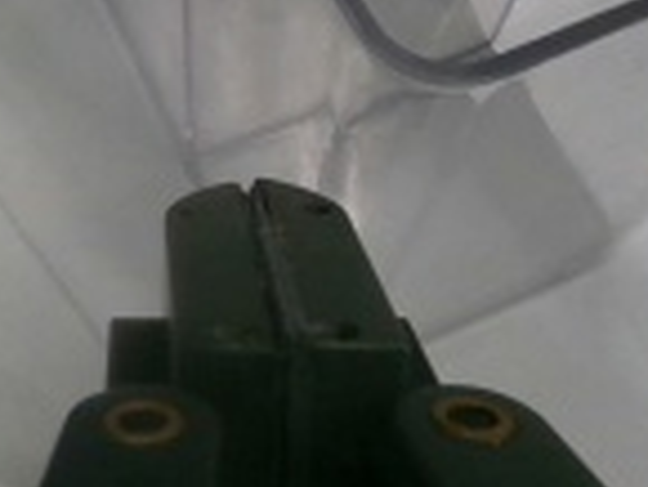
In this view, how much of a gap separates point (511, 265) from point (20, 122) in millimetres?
84

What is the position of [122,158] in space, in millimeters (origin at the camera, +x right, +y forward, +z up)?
(-35, 162, 15)

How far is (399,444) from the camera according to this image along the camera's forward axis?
0.07 metres

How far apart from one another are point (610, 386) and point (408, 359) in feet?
0.28

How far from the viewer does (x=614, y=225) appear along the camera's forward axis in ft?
0.54

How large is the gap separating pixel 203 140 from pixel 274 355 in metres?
0.09

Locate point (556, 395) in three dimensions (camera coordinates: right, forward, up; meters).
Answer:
(0.034, 0.155, -0.023)

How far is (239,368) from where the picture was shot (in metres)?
0.08

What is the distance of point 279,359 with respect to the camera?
0.08 metres

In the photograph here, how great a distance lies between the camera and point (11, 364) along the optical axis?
0.481 feet

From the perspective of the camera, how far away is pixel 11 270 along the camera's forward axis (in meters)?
0.15

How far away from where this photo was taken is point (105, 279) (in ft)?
0.51

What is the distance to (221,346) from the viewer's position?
0.259 feet

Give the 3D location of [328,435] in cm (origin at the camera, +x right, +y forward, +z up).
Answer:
(0.0, 8.0, -1.5)

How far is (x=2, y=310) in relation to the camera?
0.15m
